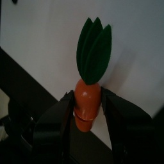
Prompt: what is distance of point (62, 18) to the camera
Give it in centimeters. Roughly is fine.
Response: 19 centimeters

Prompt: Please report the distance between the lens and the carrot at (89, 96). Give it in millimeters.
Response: 117 millimeters

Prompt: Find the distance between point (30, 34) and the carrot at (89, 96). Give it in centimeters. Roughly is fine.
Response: 18 centimeters

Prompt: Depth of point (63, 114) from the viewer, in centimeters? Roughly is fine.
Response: 8 centimeters

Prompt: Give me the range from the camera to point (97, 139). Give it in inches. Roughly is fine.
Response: 9 inches

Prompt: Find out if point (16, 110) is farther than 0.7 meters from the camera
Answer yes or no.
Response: no

